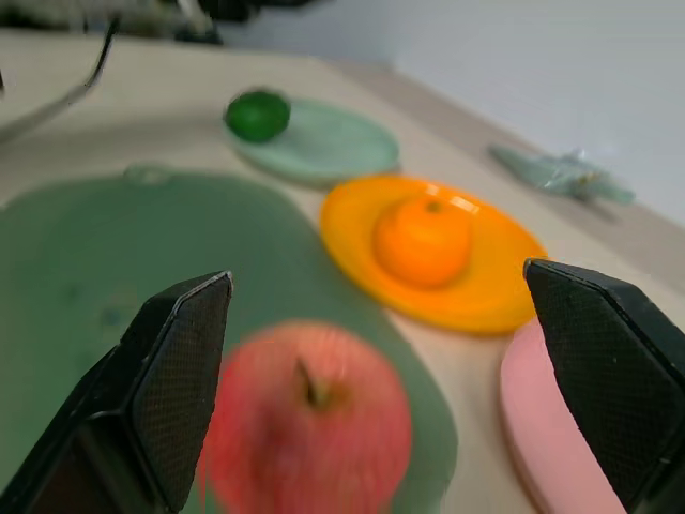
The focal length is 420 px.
> Where is the bumpy dark-green oval fruit at (258, 115) vertically in the frame compared to the apple, up or down?
up
> Would the orange at (422, 235) be too wide to fit between fingers spread 3 centimetres apart?
Yes
> Toward the orange at (422, 235): must the apple shift left or right in the frame?
right
